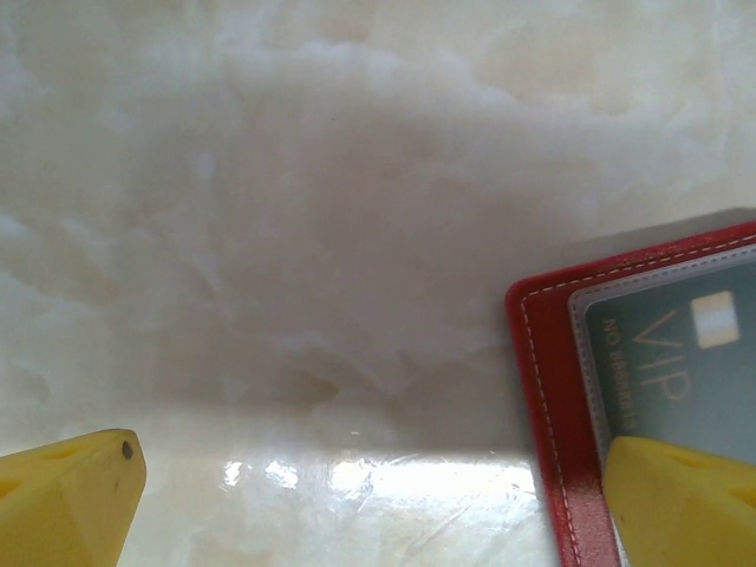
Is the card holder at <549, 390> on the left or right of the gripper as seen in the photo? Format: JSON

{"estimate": "right"}

